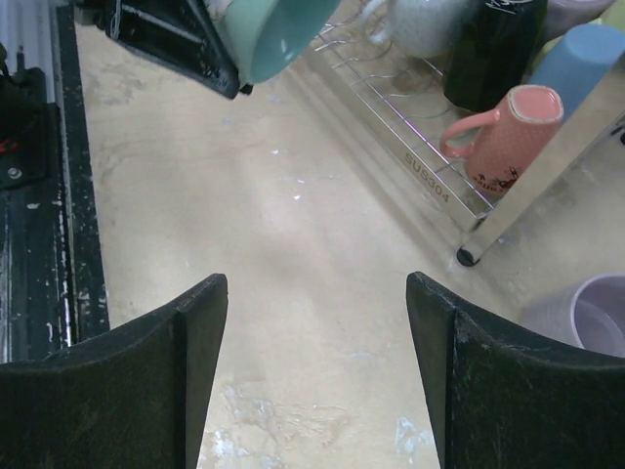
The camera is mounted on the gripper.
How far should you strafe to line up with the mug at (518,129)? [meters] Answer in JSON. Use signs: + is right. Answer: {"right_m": 0.165}
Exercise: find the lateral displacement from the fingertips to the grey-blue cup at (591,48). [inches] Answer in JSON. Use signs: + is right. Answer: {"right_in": 8.9}
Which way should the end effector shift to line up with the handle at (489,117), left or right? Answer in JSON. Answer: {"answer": "right"}
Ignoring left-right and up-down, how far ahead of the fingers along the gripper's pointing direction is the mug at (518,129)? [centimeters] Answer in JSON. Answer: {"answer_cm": 18.5}
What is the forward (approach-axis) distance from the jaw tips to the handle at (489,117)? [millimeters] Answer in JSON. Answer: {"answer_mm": 206}
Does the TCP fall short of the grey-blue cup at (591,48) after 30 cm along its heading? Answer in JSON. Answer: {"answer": false}
